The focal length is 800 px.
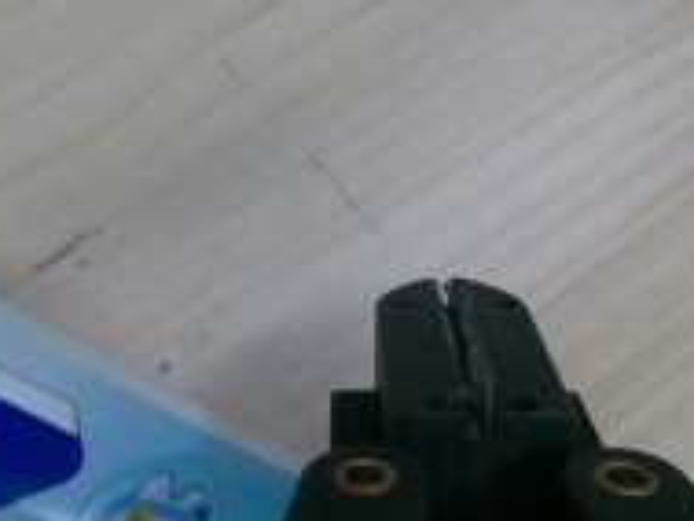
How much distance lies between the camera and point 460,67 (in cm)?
15.2

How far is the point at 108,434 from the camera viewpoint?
93 millimetres

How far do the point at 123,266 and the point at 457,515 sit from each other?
0.076 m

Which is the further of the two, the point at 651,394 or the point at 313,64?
the point at 313,64

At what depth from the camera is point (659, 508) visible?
0.218 feet

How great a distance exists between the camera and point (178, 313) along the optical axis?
12.9cm

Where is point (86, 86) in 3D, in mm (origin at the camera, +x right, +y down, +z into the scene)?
(-46, -31, 145)

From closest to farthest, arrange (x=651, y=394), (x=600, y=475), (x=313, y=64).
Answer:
(x=600, y=475) → (x=651, y=394) → (x=313, y=64)

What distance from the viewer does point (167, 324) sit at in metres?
0.128

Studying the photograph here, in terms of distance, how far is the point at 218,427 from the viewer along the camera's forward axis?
103 millimetres

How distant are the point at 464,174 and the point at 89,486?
8.4cm

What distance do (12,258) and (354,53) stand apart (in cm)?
7.1

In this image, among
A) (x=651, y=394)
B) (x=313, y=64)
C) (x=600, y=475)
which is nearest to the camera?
(x=600, y=475)

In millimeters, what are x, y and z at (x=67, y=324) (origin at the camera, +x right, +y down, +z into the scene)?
(-44, 10, 128)

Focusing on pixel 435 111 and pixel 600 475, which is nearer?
pixel 600 475

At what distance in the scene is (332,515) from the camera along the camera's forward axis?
66 millimetres

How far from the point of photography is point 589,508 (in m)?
0.067

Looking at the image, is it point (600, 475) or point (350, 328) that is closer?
point (600, 475)

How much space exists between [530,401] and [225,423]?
5.2 centimetres

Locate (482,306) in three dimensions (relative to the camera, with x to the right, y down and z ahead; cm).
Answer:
(1.7, 0.6, 9.6)

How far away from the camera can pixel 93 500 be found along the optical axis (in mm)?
86

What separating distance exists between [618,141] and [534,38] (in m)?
0.027

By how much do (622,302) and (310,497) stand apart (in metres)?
0.084
